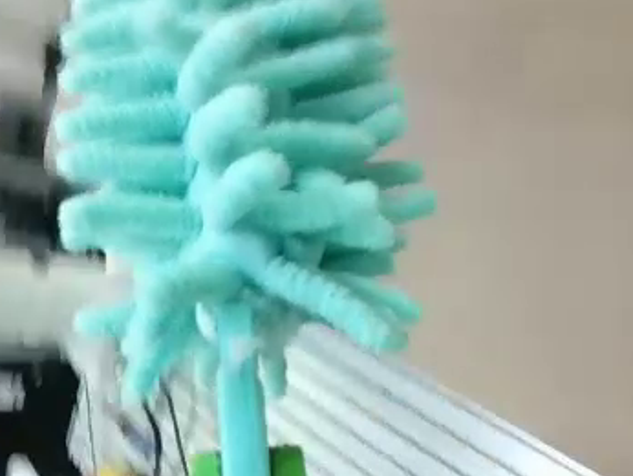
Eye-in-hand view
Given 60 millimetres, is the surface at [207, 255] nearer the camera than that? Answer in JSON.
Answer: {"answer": false}
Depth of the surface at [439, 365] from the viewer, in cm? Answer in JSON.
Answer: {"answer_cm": 49.1}
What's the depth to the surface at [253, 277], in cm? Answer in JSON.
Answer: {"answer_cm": 11.0}
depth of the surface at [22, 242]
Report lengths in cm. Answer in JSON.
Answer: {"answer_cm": 238.0}
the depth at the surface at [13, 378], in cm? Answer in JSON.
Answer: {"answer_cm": 214.7}
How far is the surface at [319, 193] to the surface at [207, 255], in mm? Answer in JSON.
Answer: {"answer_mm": 21}
